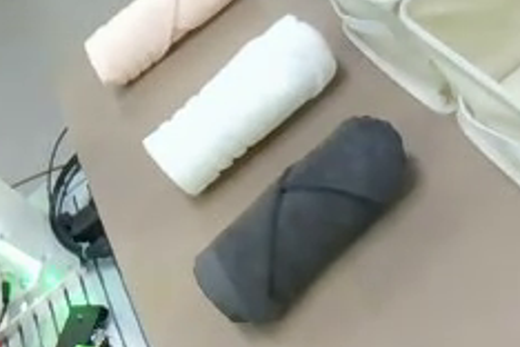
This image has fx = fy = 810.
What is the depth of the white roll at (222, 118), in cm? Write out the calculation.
Real size ≈ 20.5 cm
Opposite edges: (163, 168), (320, 37)
Size in the image = sqrt((320 - 163)^2 + (168 - 37)^2) = 204 px
Depth = focal length * real size / size in the image = 810 * 20.5 / 204 = 81.4 cm
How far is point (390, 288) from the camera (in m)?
0.649
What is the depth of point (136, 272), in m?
0.811
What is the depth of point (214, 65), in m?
0.985
